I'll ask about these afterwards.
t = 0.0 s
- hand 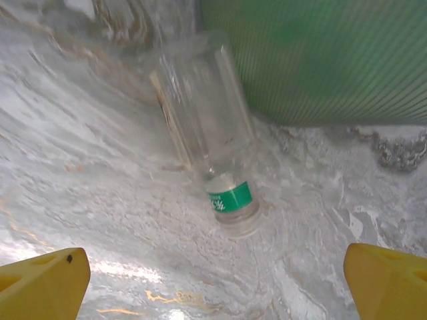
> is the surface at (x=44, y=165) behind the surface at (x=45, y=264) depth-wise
Yes.
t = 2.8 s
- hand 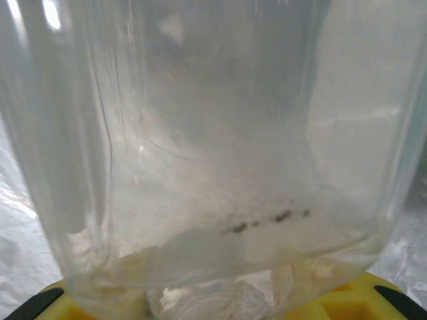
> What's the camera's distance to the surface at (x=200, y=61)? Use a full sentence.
In this image, the depth of the surface at (x=200, y=61) is roughly 0.211 metres.
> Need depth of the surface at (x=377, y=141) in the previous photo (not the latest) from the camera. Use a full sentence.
The depth of the surface at (x=377, y=141) in the previous photo (not the latest) is 0.325 metres.
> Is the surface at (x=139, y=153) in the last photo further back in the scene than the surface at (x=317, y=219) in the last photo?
No.
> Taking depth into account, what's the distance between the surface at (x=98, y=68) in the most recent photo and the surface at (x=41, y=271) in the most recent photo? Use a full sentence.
The segment joining the surface at (x=98, y=68) in the most recent photo and the surface at (x=41, y=271) in the most recent photo has a length of 0.167 metres.
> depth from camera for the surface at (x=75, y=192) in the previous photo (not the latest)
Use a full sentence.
Seen from the camera, the surface at (x=75, y=192) in the previous photo (not the latest) lies at a depth of 0.203 metres.
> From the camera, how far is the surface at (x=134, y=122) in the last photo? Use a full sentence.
From where the picture was taken, the surface at (x=134, y=122) in the last photo is about 0.222 metres away.
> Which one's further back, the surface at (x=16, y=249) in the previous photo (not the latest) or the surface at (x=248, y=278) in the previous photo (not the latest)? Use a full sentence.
For the surface at (x=16, y=249) in the previous photo (not the latest) versus the surface at (x=248, y=278) in the previous photo (not the latest), the deeper object is the surface at (x=248, y=278) in the previous photo (not the latest).
